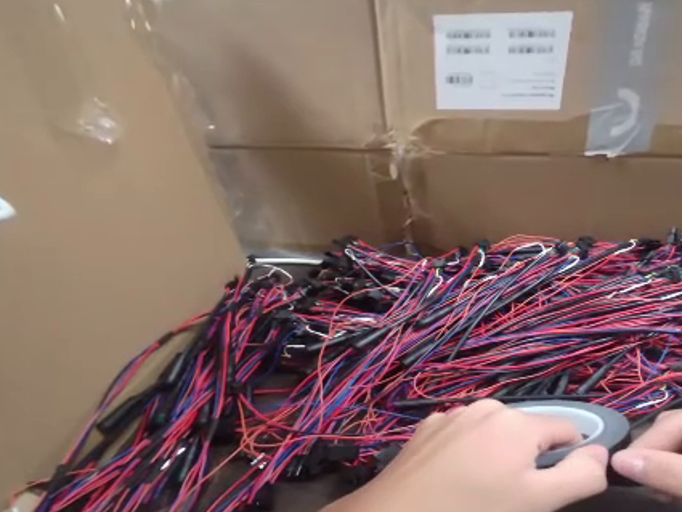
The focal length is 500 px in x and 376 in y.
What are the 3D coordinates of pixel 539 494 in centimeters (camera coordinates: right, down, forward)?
(7.8, 12.6, 17.3)

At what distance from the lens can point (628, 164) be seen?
1.346 ft

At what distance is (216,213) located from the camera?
1.693 feet

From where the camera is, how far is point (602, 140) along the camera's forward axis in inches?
15.90

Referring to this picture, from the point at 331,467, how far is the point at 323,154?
370mm

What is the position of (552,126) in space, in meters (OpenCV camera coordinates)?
(0.172, -0.138, 0.411)

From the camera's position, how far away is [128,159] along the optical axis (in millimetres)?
394

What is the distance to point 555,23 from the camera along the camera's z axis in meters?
0.38

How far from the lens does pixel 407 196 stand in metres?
0.51

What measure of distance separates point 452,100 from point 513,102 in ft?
0.16

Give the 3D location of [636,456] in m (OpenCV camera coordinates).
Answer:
(0.128, 0.114, 0.183)

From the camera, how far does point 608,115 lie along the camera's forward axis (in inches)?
15.49

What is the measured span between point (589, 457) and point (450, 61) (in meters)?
0.39

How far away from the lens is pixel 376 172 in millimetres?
507

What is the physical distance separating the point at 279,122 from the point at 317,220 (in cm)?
12.7

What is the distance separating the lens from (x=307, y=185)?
0.55 meters
